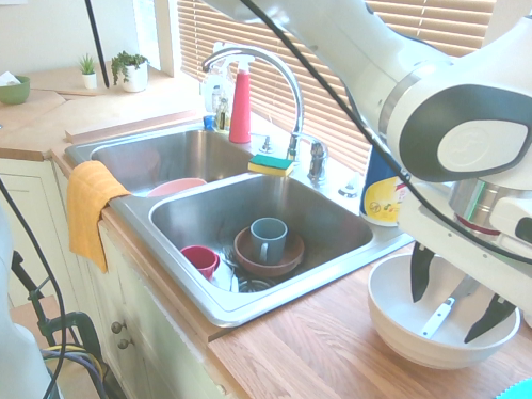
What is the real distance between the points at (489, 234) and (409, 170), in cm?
13.4
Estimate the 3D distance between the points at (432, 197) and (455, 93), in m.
0.18
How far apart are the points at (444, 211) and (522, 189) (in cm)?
10.0
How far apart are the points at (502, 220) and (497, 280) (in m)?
0.08
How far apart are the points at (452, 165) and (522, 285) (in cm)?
16.8
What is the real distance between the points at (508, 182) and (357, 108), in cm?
16.0
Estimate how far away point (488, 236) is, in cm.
42.6
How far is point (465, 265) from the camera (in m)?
0.47
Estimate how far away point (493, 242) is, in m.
0.43
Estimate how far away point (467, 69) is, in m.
0.33
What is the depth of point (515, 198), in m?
0.38
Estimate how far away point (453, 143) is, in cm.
33.2
